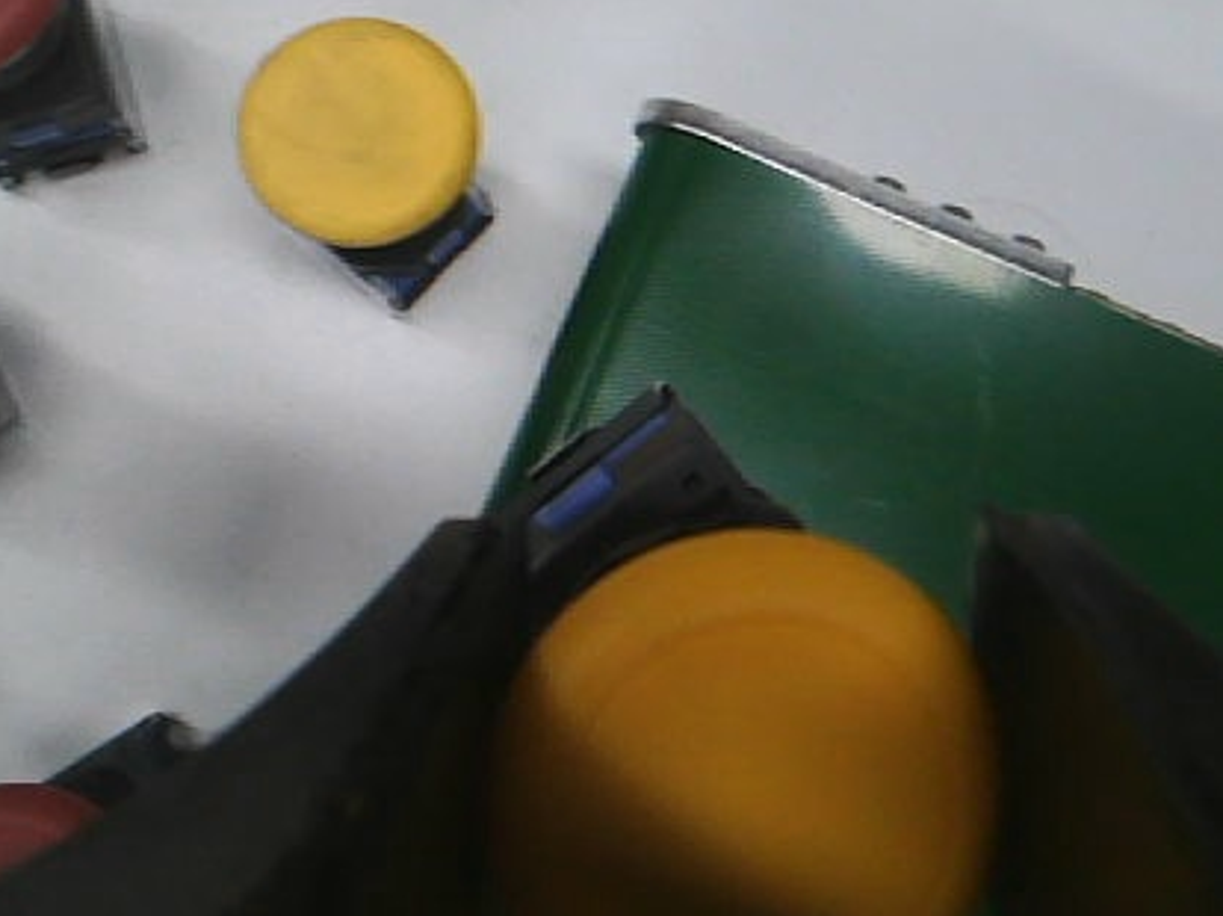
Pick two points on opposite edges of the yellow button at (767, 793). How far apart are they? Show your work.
Actual size: about 3.7 cm
Opposite edges: (494, 793), (991, 793)
Size in pixels = 991 - 494 = 497 px
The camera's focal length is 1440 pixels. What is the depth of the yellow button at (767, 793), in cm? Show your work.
Depth = focal length * actual size / size in pixels = 1440 * 3.7 / 497 = 10.7 cm
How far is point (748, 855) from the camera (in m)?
0.101
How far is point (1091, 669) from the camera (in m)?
0.096
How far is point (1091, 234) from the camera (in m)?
0.335
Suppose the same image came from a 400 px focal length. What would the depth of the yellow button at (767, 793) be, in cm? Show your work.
Depth = focal length * actual size / size in pixels = 400 * 3.7 / 497 = 3.0 cm
